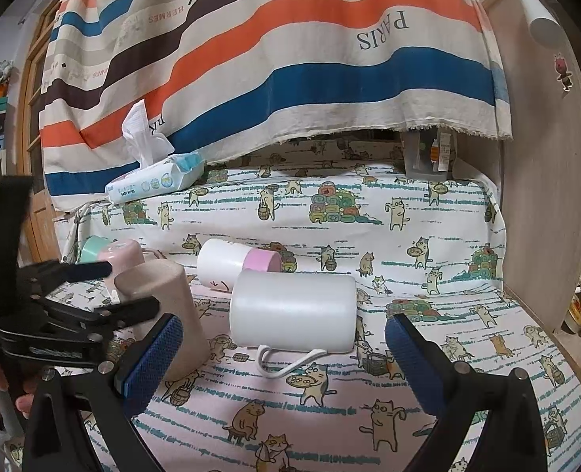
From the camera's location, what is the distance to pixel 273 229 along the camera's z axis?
1.228 ft

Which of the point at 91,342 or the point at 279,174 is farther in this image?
the point at 279,174

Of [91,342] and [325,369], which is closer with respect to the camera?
[91,342]

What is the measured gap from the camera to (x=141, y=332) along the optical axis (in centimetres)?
16.8

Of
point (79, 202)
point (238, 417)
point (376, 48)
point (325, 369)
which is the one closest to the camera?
point (238, 417)

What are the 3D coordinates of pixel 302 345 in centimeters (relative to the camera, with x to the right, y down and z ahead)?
(1.1, 9.7, 20.1)

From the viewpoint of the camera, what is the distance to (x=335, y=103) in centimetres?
31.1

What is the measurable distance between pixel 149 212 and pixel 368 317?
42.1 centimetres

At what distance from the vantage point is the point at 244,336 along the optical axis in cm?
20.6

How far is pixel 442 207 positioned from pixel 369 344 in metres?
0.246

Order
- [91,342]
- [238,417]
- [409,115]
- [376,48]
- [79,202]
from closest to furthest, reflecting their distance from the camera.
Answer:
[91,342]
[238,417]
[409,115]
[376,48]
[79,202]

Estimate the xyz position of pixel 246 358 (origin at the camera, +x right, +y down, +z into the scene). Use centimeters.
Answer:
(-4.4, 12.4, 22.1)

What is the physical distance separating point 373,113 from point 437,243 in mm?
232

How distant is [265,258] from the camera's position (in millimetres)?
319

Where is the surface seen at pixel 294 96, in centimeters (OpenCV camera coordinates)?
(0.7, -19.3, 29.8)

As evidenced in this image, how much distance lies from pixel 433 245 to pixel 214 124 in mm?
442

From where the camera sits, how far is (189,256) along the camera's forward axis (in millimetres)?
429

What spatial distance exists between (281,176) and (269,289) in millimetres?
272

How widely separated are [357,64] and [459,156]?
0.261m

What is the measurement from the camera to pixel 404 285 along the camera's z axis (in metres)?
0.361

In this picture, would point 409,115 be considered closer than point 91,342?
No

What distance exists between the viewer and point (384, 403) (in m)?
0.154

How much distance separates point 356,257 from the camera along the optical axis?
1.261 feet
